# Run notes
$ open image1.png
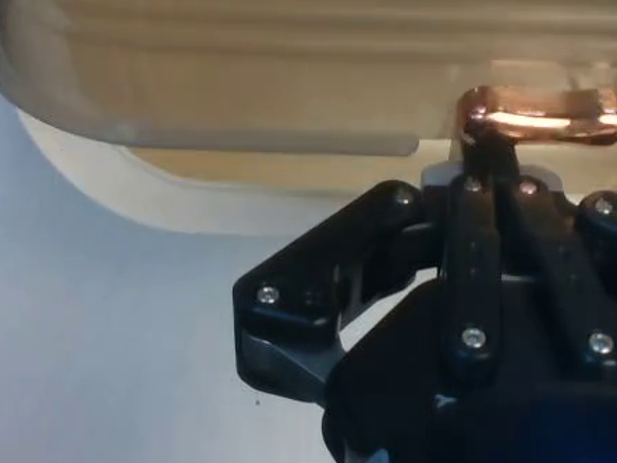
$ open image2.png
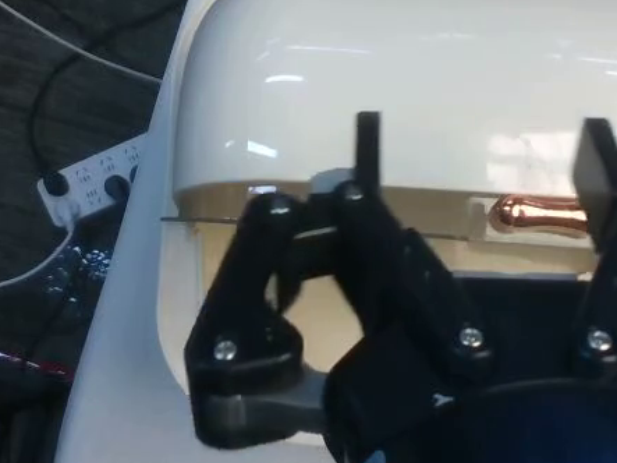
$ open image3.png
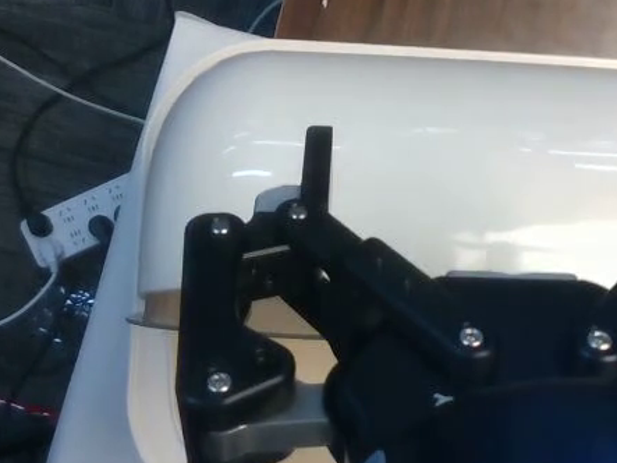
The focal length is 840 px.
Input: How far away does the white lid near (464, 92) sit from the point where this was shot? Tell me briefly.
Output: Maybe 379 mm.
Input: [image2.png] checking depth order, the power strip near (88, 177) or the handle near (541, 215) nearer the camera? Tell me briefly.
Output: Should be the handle.
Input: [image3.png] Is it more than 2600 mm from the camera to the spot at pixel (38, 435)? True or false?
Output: false
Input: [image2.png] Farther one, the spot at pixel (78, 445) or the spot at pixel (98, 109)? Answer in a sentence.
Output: The more distant is the spot at pixel (98, 109).
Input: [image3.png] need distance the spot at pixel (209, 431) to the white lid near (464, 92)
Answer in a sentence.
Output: I get 260 mm.
